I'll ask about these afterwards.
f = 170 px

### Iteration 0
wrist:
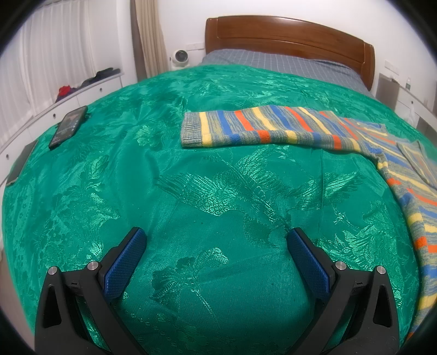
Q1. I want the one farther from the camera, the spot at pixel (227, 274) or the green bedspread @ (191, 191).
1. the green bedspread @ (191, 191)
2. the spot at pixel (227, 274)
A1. 1

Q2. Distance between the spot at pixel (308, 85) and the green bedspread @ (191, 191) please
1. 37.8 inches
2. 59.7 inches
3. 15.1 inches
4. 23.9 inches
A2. 4

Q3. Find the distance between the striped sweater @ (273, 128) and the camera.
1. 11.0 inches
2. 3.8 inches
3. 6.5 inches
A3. 3


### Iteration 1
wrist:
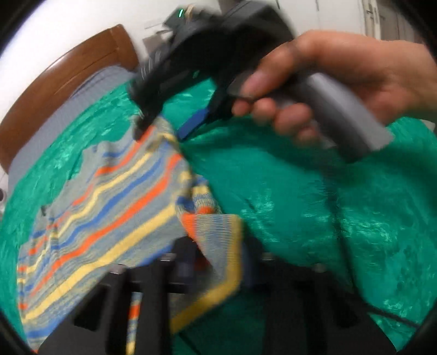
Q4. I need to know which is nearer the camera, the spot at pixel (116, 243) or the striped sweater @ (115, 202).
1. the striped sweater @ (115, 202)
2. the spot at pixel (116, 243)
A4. 2

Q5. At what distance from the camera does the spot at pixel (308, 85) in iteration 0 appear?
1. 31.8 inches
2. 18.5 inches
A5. 2

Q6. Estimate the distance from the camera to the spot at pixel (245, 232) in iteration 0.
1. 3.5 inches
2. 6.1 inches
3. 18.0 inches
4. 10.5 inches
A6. 1

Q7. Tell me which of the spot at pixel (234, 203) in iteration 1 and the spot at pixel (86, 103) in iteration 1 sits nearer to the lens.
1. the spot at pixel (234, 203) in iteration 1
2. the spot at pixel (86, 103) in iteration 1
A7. 1

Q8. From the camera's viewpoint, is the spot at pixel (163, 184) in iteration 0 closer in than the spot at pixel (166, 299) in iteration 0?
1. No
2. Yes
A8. 1

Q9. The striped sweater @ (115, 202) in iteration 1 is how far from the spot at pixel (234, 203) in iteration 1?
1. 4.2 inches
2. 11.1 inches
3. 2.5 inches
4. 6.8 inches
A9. 1

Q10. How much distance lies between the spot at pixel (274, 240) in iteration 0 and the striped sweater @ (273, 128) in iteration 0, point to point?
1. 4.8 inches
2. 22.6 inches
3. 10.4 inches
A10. 1

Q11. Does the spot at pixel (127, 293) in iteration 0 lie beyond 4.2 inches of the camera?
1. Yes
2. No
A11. 2

